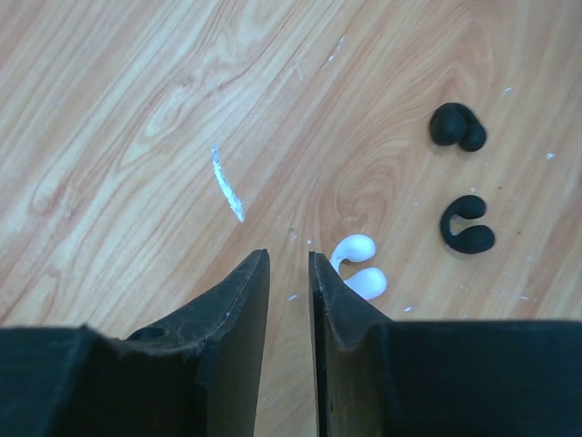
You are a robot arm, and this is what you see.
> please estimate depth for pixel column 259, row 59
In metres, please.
0.169 metres
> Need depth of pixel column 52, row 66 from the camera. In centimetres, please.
15.5 centimetres
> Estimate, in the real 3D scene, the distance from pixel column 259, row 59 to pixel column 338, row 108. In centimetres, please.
4.0 centimetres
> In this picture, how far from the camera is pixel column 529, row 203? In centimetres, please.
19.0 centimetres
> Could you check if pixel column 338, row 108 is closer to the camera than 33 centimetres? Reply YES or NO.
YES
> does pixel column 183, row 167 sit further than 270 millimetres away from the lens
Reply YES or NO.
NO
